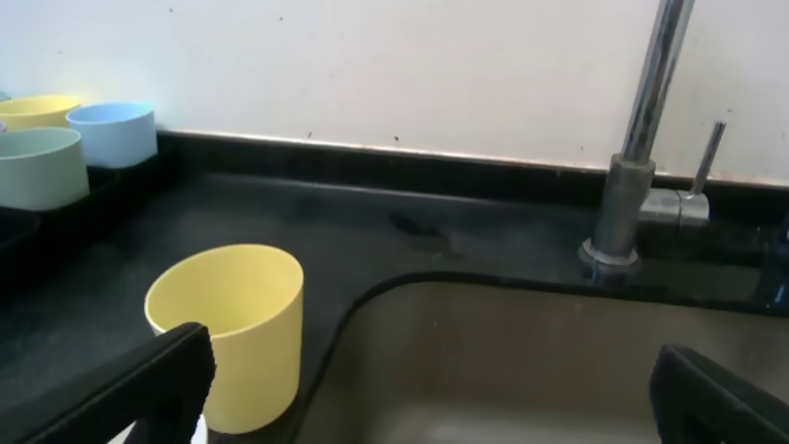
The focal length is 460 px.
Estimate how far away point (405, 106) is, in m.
0.49
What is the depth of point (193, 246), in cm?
42.0
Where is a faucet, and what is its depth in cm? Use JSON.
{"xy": [635, 203], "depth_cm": 38.4}
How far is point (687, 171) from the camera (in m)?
0.49
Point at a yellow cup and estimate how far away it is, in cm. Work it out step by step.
Pixel: (232, 289)
Edges: (201, 253), (288, 404)
Span in the image = √((288 − 201)² + (404 − 253)²) = 174 px
Actual span ≈ 10.2 cm
Distance = focal length × actual span ÷ span in the image = 460 × 10.2 ÷ 174 = 27.0 cm
